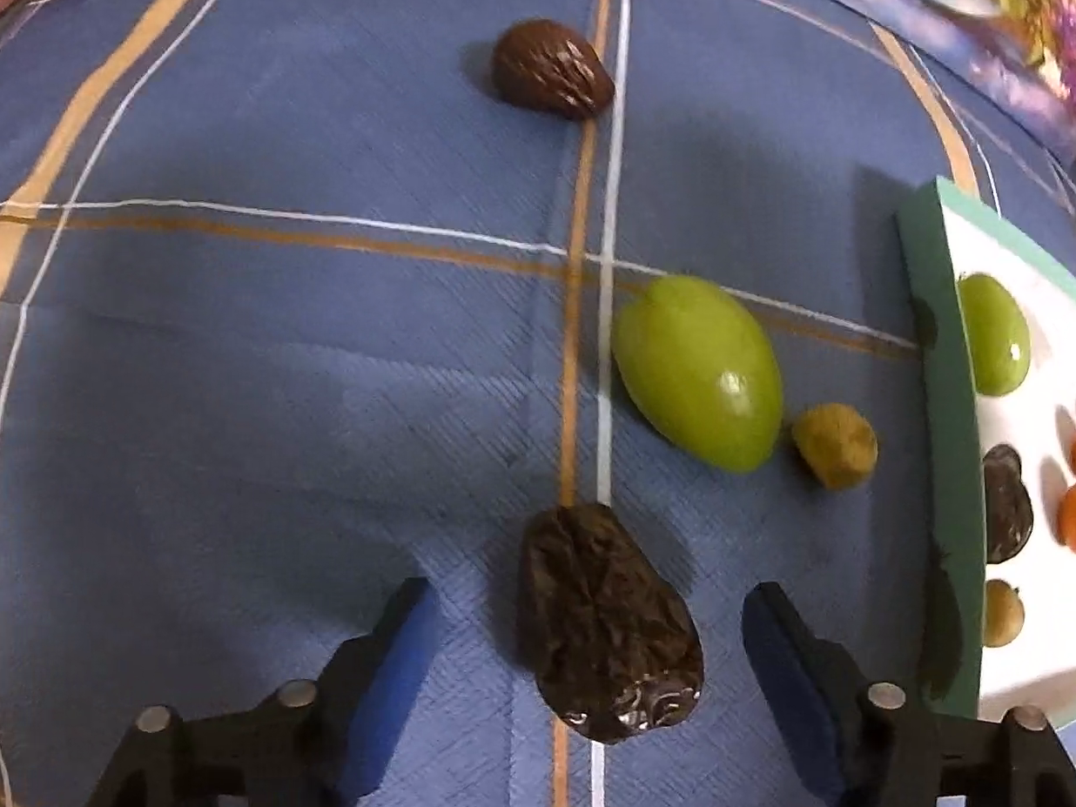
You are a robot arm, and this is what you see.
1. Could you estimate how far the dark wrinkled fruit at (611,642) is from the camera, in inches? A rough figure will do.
~4 inches
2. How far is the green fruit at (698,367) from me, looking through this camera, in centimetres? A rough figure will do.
~12 centimetres
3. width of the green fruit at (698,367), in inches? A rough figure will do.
~2 inches
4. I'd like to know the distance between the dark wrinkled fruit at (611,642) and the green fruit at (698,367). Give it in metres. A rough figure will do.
~0.06 metres
